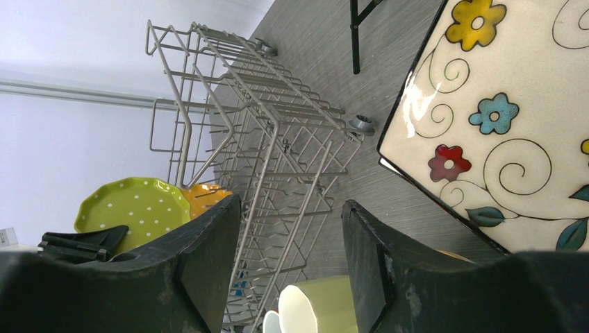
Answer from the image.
What is the remaining forward travel for the fingers to reach the rack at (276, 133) in cm? Tell me briefly.
Answer:
12.9 cm in the pointing direction.
How far from the tips of my gripper is the floral plate at (483, 141) in cm? Tell me briefly.
Answer:
Looks like 20.6 cm.
how much do we shift the wrist sideways to center the fingers on the rack
Use cm. Tell me briefly.
Answer:
It's 1.6 cm to the left.
